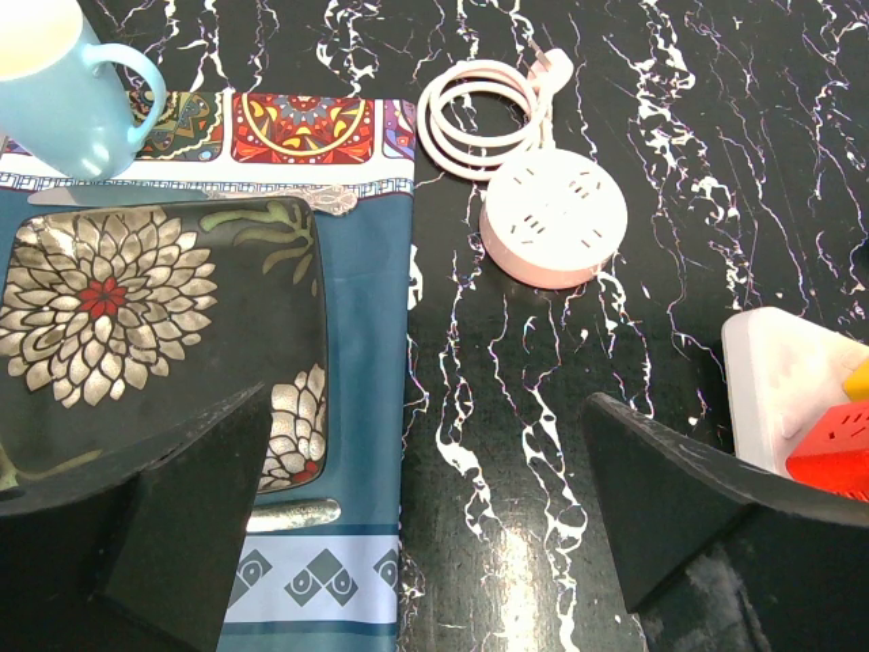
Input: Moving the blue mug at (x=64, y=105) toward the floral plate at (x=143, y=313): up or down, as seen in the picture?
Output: down
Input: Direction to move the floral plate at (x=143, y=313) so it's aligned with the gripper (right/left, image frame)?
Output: right
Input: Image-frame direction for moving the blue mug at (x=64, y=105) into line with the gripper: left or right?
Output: right
